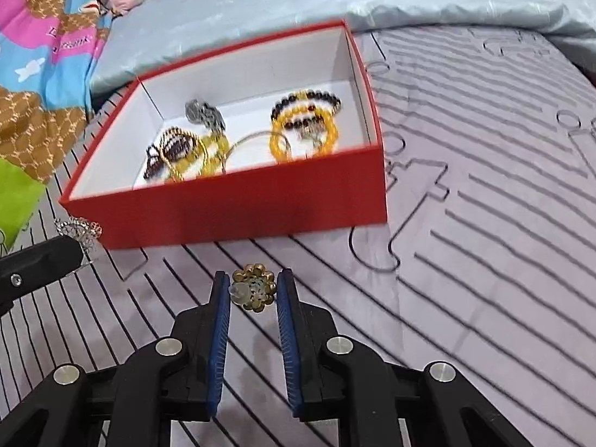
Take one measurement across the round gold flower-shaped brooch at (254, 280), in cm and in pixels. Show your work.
True span ≈ 1.9 cm
Opposite edges: (249, 310), (257, 263)
Apparent span = sqrt((257 - 249)^2 + (310 - 263)^2) = 48 px
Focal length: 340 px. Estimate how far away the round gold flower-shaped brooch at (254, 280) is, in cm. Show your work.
Distance from the camera = focal length * true span / apparent span = 340 * 1.9 / 48 = 13.5 cm
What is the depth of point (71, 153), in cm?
42.1
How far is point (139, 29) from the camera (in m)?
0.609
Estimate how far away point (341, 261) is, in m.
0.199
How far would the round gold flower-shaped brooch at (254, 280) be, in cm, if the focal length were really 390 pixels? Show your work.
Distance from the camera = focal length * true span / apparent span = 390 * 1.9 / 48 = 15.4 cm
